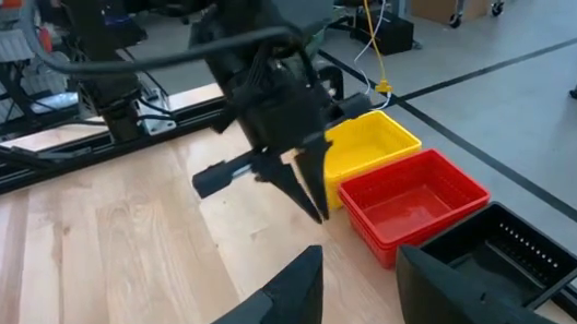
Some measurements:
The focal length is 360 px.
Q1. Before grasping, the arm should get the black basket near (494, 247) into the image centre. Should the camera yaw left or right?
A1. right

Q2. If the camera rolled a half turn around its lens axis, which side of the image would the black basket near (494, 247) be on, left or right?
A2. left

Q3. The red basket near (409, 198) sits toward which compass direction, west or east, if this photo was taken with the camera level and looking north?
A3. east

